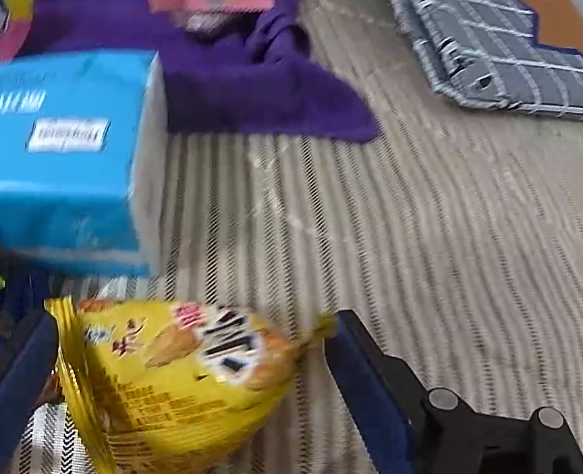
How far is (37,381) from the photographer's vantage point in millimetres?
81

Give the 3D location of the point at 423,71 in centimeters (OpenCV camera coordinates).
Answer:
(10.5, -12.0, 28.5)

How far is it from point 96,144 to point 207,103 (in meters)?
0.087

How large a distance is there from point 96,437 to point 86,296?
0.216 ft

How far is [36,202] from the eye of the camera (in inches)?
4.29

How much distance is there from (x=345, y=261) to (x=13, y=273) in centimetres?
13.5

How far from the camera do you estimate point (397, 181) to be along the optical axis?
8.28 inches

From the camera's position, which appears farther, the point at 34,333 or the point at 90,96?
the point at 90,96

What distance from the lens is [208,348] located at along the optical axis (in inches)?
3.70

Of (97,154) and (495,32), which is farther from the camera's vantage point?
(495,32)

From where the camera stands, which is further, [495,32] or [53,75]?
[495,32]

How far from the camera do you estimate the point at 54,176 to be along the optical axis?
0.360 ft

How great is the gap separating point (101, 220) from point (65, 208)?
1.2cm

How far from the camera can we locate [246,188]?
0.193 m

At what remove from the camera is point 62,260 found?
5.43 inches

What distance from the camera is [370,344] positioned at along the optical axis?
9.8 cm

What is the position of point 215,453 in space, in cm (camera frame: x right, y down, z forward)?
(-1.7, 5.7, 9.7)
